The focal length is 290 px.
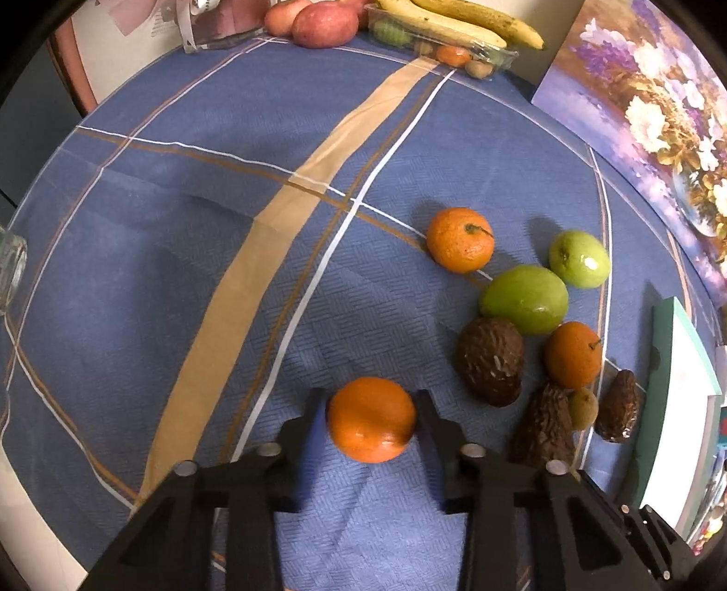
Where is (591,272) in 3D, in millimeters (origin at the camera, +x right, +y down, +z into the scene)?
(142, -18, 135)

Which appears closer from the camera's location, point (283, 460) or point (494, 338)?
point (283, 460)

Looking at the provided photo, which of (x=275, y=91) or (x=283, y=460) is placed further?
(x=275, y=91)

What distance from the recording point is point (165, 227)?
0.456 feet

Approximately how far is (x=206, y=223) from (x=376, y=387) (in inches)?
5.05

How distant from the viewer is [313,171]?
161mm

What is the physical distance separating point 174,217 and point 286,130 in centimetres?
9.6

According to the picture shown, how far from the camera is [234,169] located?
15.7 centimetres

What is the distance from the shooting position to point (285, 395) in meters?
0.119

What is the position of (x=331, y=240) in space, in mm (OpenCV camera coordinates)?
(-16, -29, 146)

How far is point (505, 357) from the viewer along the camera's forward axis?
108 mm

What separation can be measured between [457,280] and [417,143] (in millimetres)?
106

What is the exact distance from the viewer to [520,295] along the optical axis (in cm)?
12.0

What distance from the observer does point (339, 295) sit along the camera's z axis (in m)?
0.137

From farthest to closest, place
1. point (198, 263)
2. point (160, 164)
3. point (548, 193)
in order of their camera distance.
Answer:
point (548, 193), point (160, 164), point (198, 263)

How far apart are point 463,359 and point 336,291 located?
0.221 ft

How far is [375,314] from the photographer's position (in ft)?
0.445

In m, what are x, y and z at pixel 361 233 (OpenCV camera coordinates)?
(-0.001, -0.033, 0.149)

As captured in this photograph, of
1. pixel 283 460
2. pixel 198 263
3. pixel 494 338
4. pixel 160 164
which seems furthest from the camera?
pixel 160 164

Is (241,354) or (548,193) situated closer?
(241,354)

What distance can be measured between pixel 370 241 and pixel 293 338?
0.064 meters

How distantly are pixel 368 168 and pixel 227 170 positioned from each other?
90 millimetres

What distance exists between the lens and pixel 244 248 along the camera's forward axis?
13.9 centimetres
